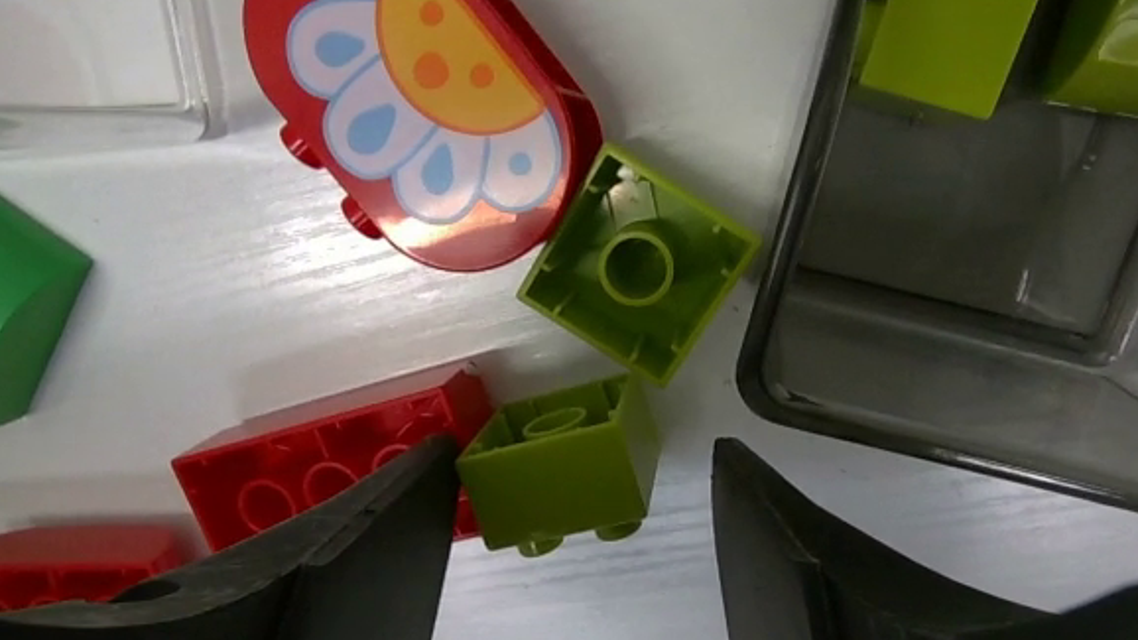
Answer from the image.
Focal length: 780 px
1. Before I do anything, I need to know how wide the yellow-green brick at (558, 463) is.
1.5 in
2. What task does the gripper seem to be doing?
It seems to be picking up toy bricks, perhaps to sort the green ones into the dark tray.
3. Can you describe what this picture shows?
A gripper with two dark fingers reaches toward a green toy brick on a white surface, with red bricks, a red piece printed with a flower-like design, another upturned green brick and a dark tray holding green pieces around it.
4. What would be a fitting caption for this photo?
Red and green toy bricks lie scattered on a white surface beside a dark tray.
